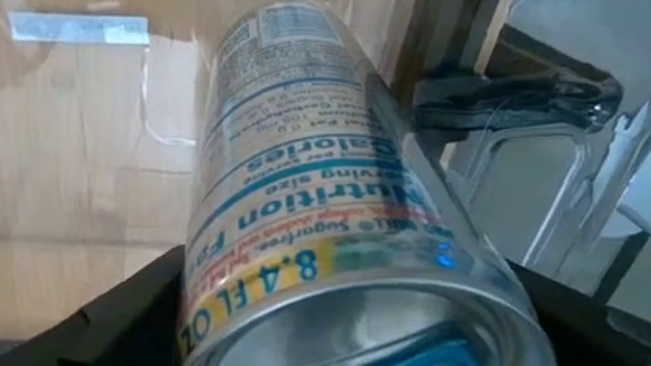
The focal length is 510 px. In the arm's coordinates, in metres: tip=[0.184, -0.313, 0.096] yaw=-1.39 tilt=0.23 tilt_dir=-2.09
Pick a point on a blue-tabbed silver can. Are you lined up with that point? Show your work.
Blue-tabbed silver can: pixel (321, 267)
Spot straight below the gripper: (320, 275)
Offset right in the image: about -0.010 m
Offset up in the image: about 0.027 m
Image right, in the arm's axes = (cos(yaw), sin(yaw)) = (cos(-1.39), sin(-1.39)) = (0.180, -0.984)
Image up, in the arm's axes = (-sin(yaw), cos(yaw)) = (0.984, 0.180)
Move = offset right * image right + offset up * image up = -0.010 * (0.180, -0.984) + 0.027 * (0.984, 0.180) = (0.025, 0.015) m
Target = tip + move = (0.184, -0.313) + (0.025, 0.015) = (0.209, -0.298) m
Length of the move = sqrt(0.025^2 + 0.015^2) = 0.029 m
Lined up (within 0.02 m)? 0.029 >= 0.02, so no
